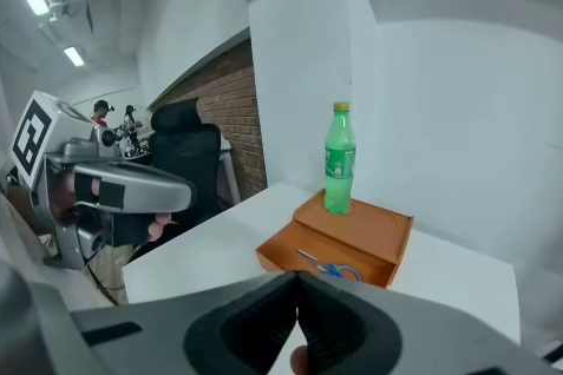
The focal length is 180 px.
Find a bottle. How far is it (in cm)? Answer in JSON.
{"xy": [340, 159], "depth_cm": 32.9}
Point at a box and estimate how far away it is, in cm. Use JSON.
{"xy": [383, 237], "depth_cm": 32.5}
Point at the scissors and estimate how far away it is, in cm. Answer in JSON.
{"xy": [329, 268], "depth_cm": 33.4}
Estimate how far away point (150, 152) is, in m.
0.858
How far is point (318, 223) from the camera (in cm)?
38.2
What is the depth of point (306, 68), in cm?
45.8
